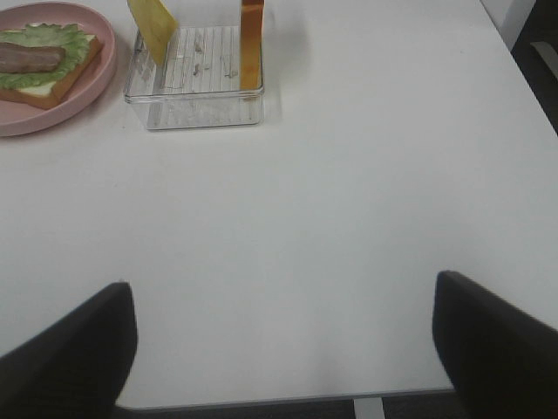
claw tip to the plate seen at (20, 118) distance: 43.6 cm
